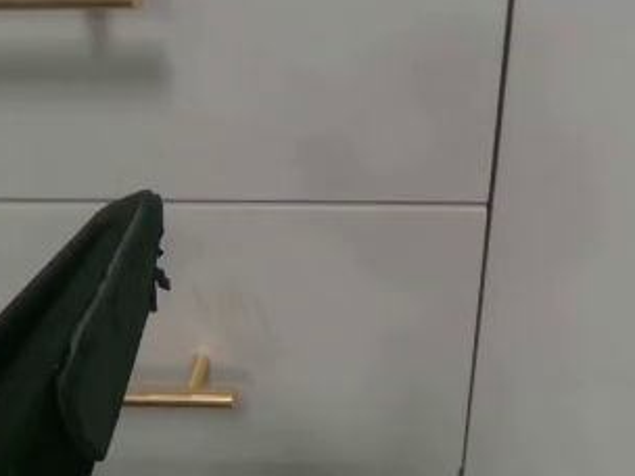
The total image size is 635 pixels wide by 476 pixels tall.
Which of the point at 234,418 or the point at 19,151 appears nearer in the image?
the point at 19,151

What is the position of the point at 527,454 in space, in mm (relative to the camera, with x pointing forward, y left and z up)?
(512, -161, -165)

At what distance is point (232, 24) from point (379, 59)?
6.4cm

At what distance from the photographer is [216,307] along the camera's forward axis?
40.6 cm

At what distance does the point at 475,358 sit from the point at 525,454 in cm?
12.7

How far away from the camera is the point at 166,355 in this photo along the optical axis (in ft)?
1.434

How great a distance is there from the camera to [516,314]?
15.98 inches

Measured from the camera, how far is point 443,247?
36.7cm

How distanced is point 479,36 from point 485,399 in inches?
10.76

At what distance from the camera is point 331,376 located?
448 millimetres

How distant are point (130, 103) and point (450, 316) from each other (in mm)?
216

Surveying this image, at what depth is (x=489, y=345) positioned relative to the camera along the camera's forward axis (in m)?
0.426

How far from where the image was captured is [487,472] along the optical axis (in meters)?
0.529

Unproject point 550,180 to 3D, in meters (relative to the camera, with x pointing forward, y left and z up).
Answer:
(0.339, -0.119, 0.030)

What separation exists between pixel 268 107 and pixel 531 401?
0.951 ft

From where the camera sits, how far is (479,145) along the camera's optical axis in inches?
12.77

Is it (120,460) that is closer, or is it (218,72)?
(218,72)

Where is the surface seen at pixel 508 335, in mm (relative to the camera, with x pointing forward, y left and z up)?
(420, -120, -60)

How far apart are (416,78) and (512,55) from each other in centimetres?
4.3

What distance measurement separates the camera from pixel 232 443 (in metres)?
0.506

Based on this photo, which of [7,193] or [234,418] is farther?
[234,418]
